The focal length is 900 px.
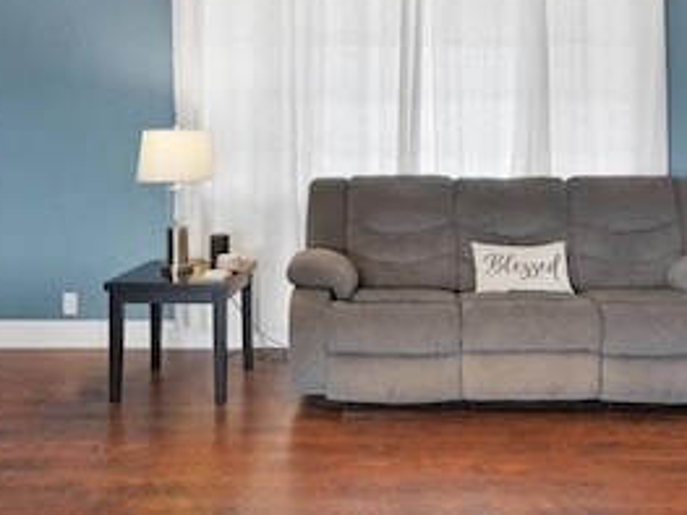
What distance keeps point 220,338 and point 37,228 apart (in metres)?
1.64

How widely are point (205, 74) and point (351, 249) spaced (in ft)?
4.14

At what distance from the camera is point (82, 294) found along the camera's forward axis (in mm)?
5160

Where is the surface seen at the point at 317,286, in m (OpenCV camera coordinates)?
(-0.10, 0.12, 4.01)

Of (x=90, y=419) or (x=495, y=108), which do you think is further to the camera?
(x=495, y=108)

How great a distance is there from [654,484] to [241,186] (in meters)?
2.72

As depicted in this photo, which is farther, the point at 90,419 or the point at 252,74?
the point at 252,74

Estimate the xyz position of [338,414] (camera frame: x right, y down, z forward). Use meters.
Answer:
(-0.01, 0.65, 3.87)

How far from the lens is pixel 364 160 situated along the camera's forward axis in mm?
4813

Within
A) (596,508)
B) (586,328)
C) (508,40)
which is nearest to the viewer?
(596,508)

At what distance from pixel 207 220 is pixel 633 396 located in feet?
7.92

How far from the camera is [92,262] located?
5.14m

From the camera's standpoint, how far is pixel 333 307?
3.88 metres

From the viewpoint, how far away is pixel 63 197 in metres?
5.12

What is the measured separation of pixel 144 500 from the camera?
307cm

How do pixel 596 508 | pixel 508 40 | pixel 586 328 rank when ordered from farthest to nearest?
1. pixel 508 40
2. pixel 586 328
3. pixel 596 508

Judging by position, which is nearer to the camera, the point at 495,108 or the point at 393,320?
the point at 393,320

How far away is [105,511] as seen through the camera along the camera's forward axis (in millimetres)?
3002

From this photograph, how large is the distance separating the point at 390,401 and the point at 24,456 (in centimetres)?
138

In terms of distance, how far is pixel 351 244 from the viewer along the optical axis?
443 centimetres

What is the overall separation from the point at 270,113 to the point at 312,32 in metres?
0.48

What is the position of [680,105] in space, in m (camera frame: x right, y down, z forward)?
(1.82, -0.82, 4.65)

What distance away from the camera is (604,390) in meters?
3.71
